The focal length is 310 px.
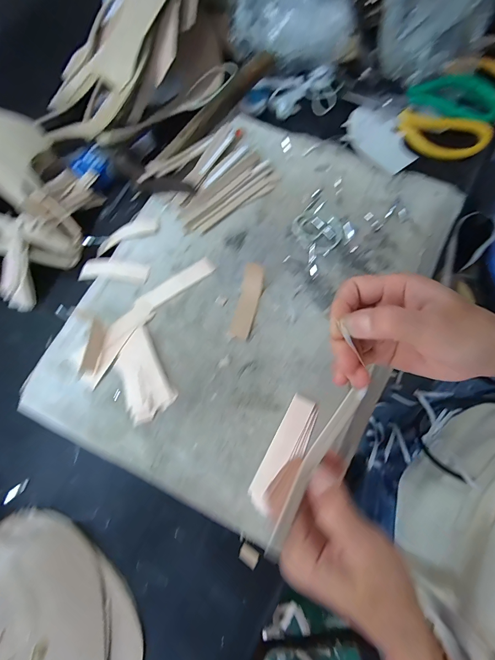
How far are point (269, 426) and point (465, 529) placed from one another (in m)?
0.187

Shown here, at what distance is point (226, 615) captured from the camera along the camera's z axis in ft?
0.890

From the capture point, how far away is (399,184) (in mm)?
339

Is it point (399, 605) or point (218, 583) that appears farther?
point (218, 583)

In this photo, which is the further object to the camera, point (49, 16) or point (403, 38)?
point (49, 16)

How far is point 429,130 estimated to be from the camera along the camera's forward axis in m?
0.382

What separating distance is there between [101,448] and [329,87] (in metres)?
0.508

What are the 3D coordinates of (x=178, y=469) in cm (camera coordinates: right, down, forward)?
(-6.1, 12.4, 27.5)

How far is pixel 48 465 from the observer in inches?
12.39

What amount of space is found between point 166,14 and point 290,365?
405mm

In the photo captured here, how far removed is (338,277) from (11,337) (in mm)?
372

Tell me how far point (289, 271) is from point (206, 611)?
1.054 ft

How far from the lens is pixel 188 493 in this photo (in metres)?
0.269

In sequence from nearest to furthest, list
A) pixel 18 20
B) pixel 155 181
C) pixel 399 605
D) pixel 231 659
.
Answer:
1. pixel 399 605
2. pixel 231 659
3. pixel 155 181
4. pixel 18 20

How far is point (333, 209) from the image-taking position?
339 millimetres

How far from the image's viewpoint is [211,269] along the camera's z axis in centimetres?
32.7

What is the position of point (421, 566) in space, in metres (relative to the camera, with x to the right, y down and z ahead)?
(0.166, 0.225, 0.296)

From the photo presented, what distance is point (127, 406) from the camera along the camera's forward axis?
0.295m

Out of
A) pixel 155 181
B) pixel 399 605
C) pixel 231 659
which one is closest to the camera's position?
pixel 399 605

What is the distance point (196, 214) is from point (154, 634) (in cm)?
39.5

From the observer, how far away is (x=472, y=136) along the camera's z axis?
37.1 centimetres

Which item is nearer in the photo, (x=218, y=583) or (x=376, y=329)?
(x=376, y=329)

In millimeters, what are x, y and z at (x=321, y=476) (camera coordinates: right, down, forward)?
(46, 91, 193)
